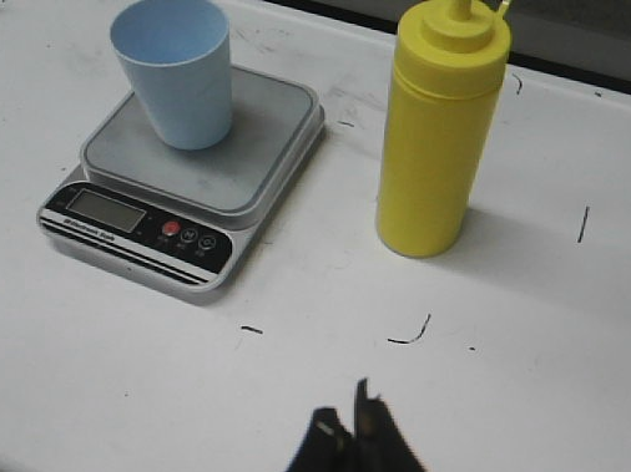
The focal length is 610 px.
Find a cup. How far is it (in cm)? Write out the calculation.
Location: (171, 44)
Edges: (128, 76), (230, 72)
Apparent size = √((230 - 128)² + (76 - 72)²) = 102 px
Actual size ≈ 6.4 cm
Distance = focal length · actual size / apparent size = 610 · 6.4 / 102 = 38.3 cm
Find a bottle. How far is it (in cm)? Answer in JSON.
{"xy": [453, 42], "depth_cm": 31.3}
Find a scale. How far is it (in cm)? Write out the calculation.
Location: (154, 212)
Edges: (106, 120), (266, 221)
Apparent size = √((266 - 106)² + (221 - 120)²) = 189 px
Actual size ≈ 14.8 cm
Distance = focal length · actual size / apparent size = 610 · 14.8 / 189 = 47.8 cm
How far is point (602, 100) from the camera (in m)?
0.544
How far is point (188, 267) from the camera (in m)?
0.414
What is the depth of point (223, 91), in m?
0.418
